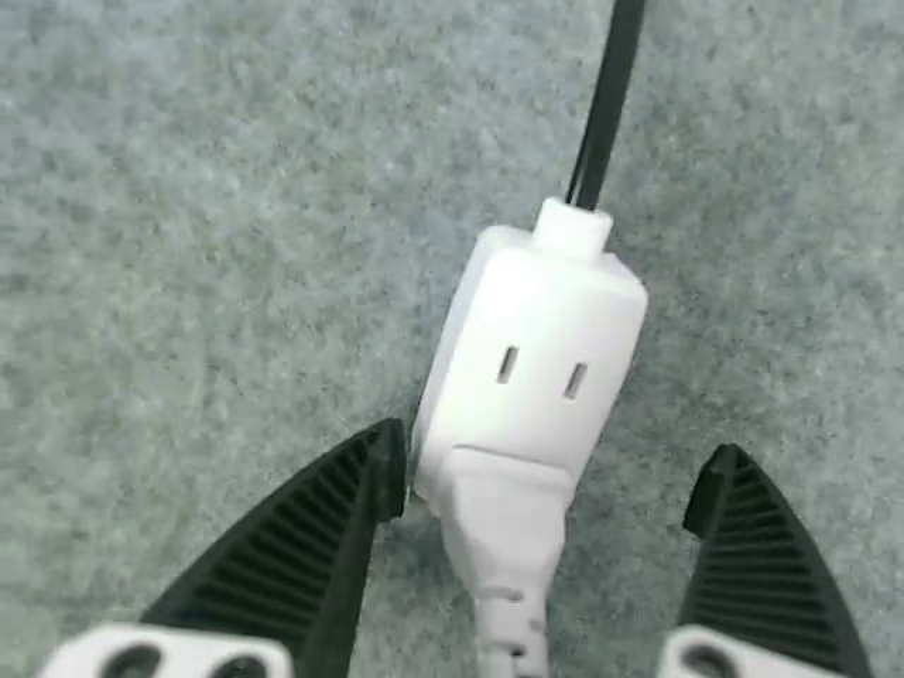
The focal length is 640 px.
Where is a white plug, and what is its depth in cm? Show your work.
Location: (544, 321)
Opposite edges: (419, 411), (588, 456)
Apparent span = √((588 − 419)² + (456 − 411)²) = 175 px
True span ≈ 3.1 cm
Depth = focal length × true span ÷ apparent span = 640 × 3.1 ÷ 175 = 11.3 cm
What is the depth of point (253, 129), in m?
0.130
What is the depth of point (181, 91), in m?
0.127
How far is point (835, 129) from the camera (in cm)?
15.9
